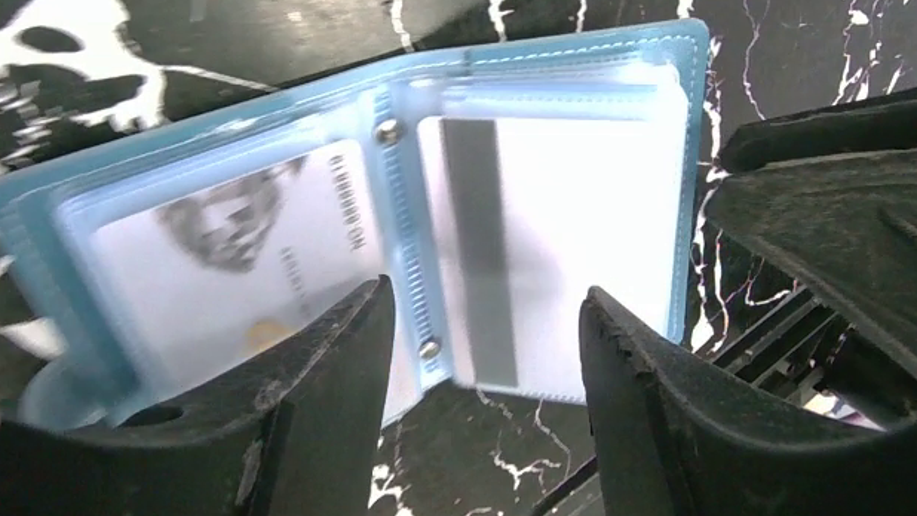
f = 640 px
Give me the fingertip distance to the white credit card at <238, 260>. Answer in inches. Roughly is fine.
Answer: 2 inches from the fingertips.
